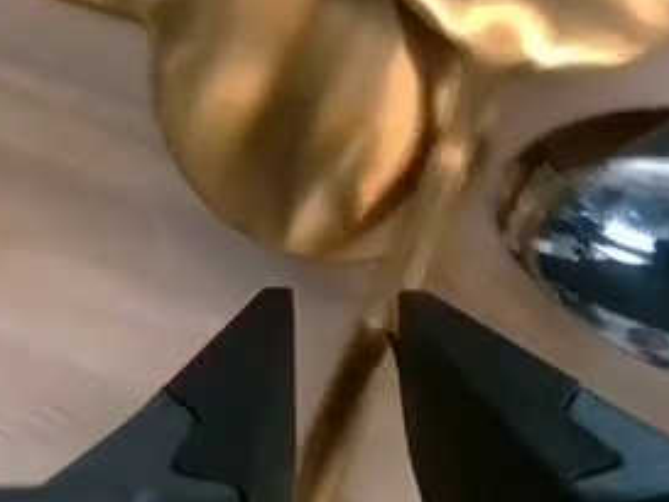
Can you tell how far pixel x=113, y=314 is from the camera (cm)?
13.0
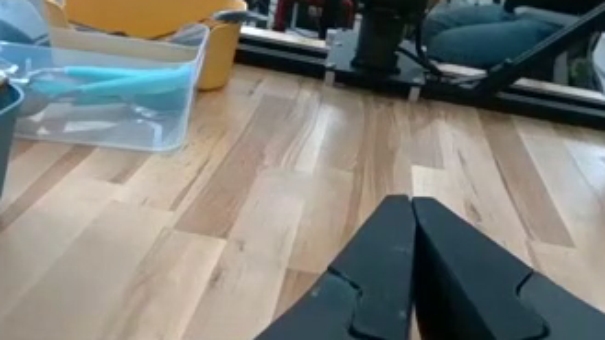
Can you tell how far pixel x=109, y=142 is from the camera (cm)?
52.2
